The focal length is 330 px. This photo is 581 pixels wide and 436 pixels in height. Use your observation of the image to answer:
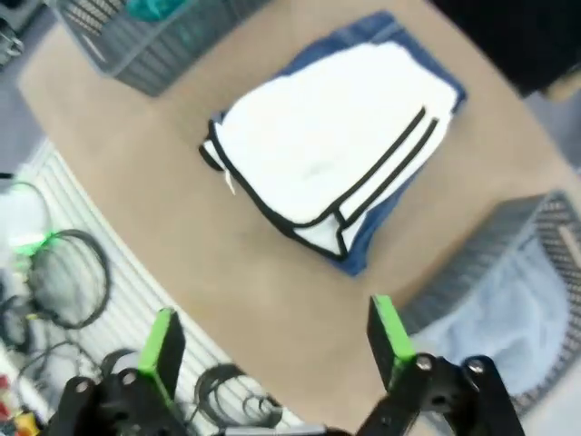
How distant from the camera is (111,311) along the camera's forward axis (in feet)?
2.021

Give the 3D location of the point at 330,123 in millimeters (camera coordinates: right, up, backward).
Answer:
(47, 121, -374)

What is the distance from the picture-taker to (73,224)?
0.607m

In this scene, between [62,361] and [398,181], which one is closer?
[398,181]

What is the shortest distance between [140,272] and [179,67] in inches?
15.55

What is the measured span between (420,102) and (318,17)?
20.4 cm

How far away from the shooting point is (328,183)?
38.0 centimetres

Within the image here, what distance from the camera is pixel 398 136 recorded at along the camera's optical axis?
367mm

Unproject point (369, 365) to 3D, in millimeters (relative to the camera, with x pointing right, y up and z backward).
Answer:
(114, -199, -437)

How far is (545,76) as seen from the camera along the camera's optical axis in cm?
43.1

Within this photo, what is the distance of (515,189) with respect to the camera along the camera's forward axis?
0.408m

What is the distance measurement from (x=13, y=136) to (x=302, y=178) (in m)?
1.989

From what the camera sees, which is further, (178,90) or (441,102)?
(178,90)

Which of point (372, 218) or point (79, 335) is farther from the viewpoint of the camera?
point (79, 335)

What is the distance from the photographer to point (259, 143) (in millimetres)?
373

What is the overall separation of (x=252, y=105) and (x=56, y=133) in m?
0.371

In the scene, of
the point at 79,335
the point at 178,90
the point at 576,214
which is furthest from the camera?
the point at 79,335

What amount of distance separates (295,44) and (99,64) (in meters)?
0.268

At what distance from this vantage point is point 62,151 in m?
0.454

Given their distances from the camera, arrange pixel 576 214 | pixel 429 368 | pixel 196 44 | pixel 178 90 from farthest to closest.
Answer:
pixel 178 90 > pixel 196 44 > pixel 576 214 > pixel 429 368

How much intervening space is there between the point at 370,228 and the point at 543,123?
4.719 ft

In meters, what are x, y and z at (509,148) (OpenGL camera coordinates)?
(0.326, 0.117, -0.405)

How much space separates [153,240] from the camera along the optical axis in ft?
1.476
